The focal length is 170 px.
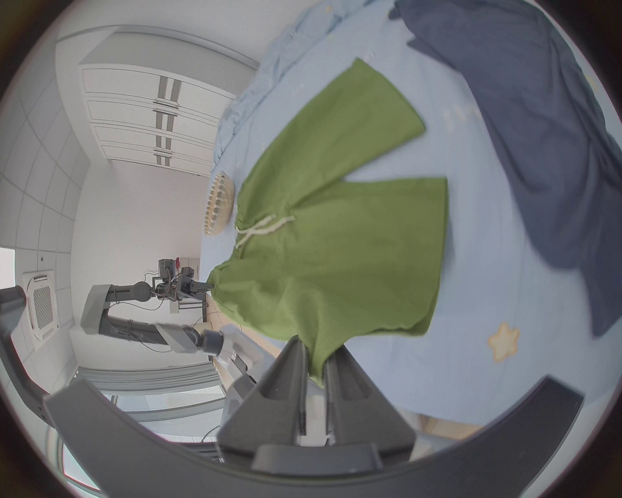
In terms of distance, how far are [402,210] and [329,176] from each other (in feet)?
0.396

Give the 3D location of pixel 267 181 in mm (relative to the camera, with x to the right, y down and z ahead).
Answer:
(-97, -155, 363)

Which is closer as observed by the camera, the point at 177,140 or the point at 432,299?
the point at 432,299

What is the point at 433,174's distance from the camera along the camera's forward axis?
0.483 feet

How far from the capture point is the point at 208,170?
81.38 inches

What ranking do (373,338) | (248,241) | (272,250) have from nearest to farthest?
(373,338), (272,250), (248,241)

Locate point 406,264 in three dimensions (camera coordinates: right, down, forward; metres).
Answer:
(0.095, 0.015, 0.153)

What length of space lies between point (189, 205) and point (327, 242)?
3.296 metres

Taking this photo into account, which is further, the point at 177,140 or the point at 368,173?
the point at 177,140

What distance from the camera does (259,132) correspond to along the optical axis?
523mm

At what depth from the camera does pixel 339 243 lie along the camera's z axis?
0.216 m

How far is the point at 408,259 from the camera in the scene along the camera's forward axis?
0.500 ft

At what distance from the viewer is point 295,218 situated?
0.280 meters

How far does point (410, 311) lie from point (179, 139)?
229.9cm

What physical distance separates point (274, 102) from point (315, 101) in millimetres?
344

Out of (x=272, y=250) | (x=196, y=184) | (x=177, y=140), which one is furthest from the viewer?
(x=196, y=184)

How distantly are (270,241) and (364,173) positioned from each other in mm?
217

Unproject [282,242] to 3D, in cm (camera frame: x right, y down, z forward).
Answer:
(-4.9, -1.2, 29.6)

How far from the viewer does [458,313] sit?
0.123 m

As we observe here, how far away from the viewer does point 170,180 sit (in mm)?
2032

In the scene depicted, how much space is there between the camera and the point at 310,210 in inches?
10.02

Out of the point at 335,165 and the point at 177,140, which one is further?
the point at 177,140

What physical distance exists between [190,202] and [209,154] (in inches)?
50.55
